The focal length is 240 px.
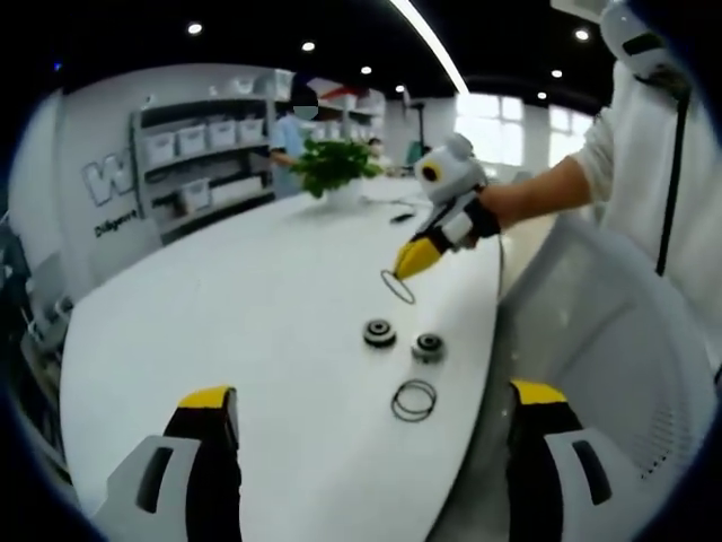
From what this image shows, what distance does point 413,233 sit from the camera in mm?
670

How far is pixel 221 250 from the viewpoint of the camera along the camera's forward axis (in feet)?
2.154

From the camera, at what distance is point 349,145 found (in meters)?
0.828

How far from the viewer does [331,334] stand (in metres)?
0.323

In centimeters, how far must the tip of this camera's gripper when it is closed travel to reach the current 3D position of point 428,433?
13.1

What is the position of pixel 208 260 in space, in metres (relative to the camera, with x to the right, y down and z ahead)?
(-0.470, -0.051, 0.593)

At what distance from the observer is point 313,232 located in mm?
730

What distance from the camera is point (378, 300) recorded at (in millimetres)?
391

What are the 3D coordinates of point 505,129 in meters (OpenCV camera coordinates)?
(2.761, -2.963, 3.525)

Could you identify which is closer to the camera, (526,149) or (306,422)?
(306,422)

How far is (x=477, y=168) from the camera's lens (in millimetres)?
243

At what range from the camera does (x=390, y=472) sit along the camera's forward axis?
0.518 feet

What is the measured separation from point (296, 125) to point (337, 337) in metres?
1.831

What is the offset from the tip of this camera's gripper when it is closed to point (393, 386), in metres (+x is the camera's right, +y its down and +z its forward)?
(0.025, 0.062, 0.129)

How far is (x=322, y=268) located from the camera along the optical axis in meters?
0.503

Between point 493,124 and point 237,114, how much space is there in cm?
451.7

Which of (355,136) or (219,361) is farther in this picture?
(355,136)

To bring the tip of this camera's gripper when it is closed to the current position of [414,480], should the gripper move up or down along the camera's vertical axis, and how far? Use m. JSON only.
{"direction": "down", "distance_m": 0.116}

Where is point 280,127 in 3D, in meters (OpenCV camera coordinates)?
(-0.677, -1.166, 1.503)

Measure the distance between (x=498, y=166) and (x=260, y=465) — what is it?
5.244m

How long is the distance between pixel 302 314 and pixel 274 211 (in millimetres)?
866

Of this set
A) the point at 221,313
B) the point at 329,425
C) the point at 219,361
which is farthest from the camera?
the point at 221,313

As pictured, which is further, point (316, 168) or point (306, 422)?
point (316, 168)

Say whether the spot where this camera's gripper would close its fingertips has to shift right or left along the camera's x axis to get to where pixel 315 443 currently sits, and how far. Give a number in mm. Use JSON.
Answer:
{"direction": "left", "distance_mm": 54}

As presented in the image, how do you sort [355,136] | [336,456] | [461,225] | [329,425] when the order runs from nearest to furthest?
[336,456], [329,425], [461,225], [355,136]

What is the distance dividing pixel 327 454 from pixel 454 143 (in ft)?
1.166

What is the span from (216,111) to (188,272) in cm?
239.1
